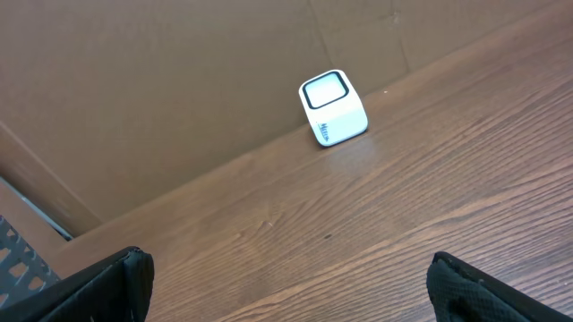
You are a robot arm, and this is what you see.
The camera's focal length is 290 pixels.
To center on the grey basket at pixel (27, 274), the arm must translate left.
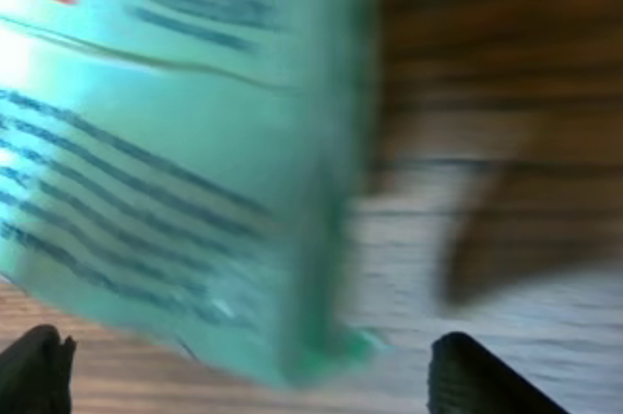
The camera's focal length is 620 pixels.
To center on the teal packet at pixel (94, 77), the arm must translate left.
